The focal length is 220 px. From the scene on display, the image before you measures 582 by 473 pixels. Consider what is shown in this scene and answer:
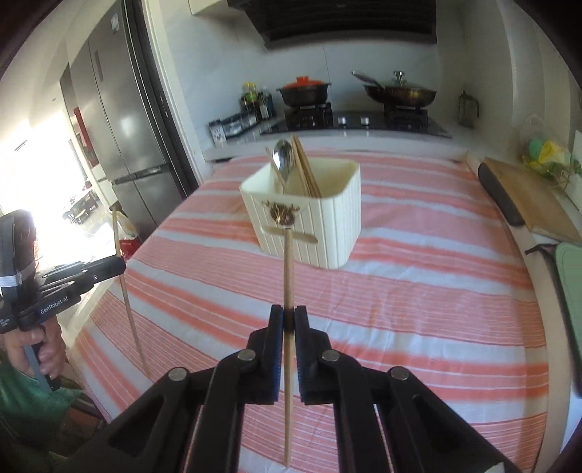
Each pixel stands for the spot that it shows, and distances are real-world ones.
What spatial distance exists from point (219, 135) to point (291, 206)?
78.2cm

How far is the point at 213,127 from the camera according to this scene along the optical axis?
32.46 inches

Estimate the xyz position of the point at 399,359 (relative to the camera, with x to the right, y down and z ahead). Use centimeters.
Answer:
(13.2, 12.6, 21.5)

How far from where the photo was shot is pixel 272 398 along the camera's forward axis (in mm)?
63

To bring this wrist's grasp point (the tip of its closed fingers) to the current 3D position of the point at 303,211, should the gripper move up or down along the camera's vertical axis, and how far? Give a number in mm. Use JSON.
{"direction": "up", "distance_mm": 88}

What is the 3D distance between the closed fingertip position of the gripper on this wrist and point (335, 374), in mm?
65

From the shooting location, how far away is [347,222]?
0.976ft

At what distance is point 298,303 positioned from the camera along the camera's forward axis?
30.5 cm

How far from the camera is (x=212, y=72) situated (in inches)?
30.81

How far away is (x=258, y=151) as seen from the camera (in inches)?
30.50

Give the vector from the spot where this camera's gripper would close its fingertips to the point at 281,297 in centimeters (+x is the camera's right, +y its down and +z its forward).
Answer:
(-0.9, 2.9, 18.9)

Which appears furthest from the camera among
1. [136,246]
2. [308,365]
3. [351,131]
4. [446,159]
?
[136,246]

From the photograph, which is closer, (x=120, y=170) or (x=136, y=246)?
(x=120, y=170)

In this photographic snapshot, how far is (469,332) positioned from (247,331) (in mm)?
303

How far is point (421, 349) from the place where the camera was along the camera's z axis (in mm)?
215

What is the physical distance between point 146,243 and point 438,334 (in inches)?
25.36

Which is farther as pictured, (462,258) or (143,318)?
(143,318)

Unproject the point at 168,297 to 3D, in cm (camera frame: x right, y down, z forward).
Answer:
(-21.5, 8.2, 35.8)

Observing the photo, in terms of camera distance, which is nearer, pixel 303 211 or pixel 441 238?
pixel 303 211

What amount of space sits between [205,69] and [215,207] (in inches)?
30.74

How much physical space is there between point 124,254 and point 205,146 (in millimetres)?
1302

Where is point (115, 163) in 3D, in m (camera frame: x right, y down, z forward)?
(-1.103, -0.565, 1.035)

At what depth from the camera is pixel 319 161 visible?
0.351m

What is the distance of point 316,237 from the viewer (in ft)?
0.984

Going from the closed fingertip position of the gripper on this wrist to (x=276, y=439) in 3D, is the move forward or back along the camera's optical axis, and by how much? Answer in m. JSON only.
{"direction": "forward", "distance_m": 0.047}

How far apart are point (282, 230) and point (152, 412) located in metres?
0.295

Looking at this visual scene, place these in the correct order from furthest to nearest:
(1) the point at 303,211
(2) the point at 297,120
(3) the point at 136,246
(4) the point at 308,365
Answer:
(3) the point at 136,246, (2) the point at 297,120, (1) the point at 303,211, (4) the point at 308,365
